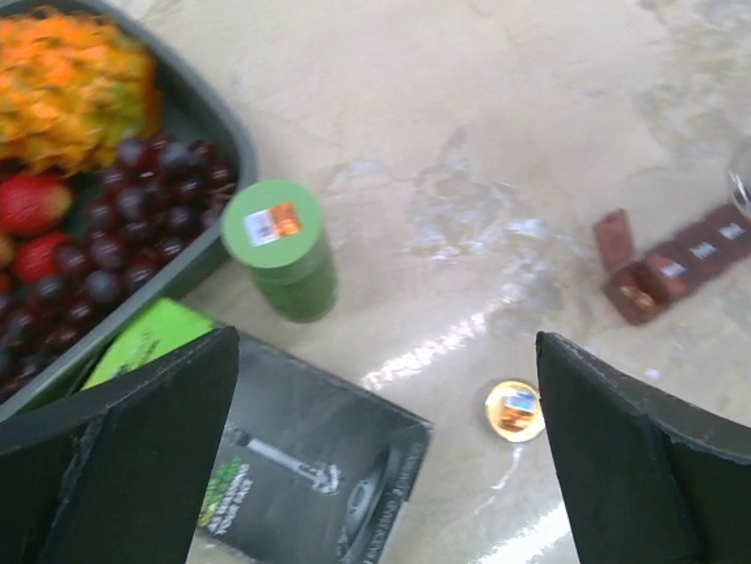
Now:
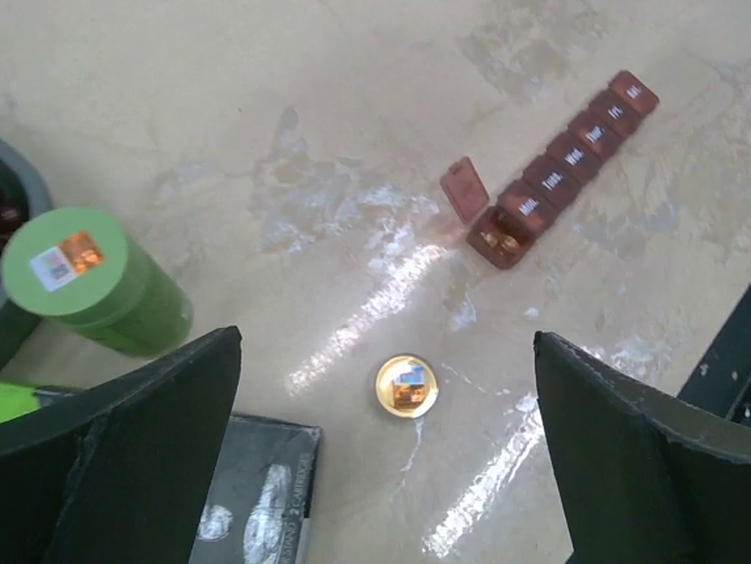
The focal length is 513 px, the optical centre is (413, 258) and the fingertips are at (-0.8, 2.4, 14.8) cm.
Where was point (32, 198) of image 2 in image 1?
[243, 164]
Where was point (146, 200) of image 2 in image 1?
[321, 184]
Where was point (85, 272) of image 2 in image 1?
[284, 237]
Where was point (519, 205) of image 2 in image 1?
[663, 266]
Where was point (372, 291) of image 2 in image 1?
[501, 313]
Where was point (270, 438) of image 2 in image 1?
[390, 420]
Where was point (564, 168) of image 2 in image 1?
[717, 240]
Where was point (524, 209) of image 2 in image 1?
[667, 271]
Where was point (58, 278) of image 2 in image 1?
[262, 237]
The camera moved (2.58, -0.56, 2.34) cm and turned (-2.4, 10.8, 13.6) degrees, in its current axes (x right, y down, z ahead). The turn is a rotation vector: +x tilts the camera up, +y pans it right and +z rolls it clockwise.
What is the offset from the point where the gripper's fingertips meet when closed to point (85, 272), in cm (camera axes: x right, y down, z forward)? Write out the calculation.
Match in image 1: (284, 237)
Lens distortion: small
With the camera's turn undone = (284, 237) rotated by (2.4, -10.8, -13.6) degrees = (171, 259)
Disparity in x = 171 − 85 = 86 px
Pixels from centre = 171 − 413 = -242 px
Depth = (focal length × move right − pixels from centre × move ahead) ÷ disparity = (513 × 2.58 − (-242) × 2.34) ÷ 86 = (1323.54 − (-566.28)) ÷ 86 = 1889.82 ÷ 86 = 22.0 cm
Right of the camera = (x − centre x) × depth ÷ focal length = (85 − 413) × 22.0 ÷ 513 = -14.1 cm
Down from the camera = (y − centre y) × depth ÷ focal length = (272 − 258) × 22.0 ÷ 513 = 0.6 cm
From the fingertips = (right, down, depth) − fingertips = (-14.1, 0.6, 22.0) − (-0.8, 2.4, 14.8) = (-13.3, -1.8, 7.2) cm
Between the fingers? no
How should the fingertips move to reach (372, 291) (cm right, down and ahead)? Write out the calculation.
Match in image 1: (501, 313)
Lens distortion: small
With the camera's turn undone = (501, 313) rotated by (2.4, -10.8, -13.6) degrees = (412, 280)
Disparity in x = 412 − 372 = 40 px
Pixels from centre = 412 − 413 = -1 px
Depth = (focal length × move right − pixels from centre × move ahead) ÷ disparity = (513 × 2.58 − (-1) × 2.34) ÷ 40 = (1323.54 − (-2.34)) ÷ 40 = 1325.88 ÷ 40 = 33.1 cm
Right of the camera = (x − centre x) × depth ÷ focal length = (372 − 413) × 33.1 ÷ 513 = -2.6 cm
Down from the camera = (y − centre y) × depth ÷ focal length = (291 − 258) × 33.1 ÷ 513 = 2.1 cm
From the fingertips = (right, down, depth) − fingertips = (-2.6, 2.1, 33.1) − (-0.8, 2.4, 14.8) = (-1.8, -0.3, 18.3) cm
Between the fingers? no
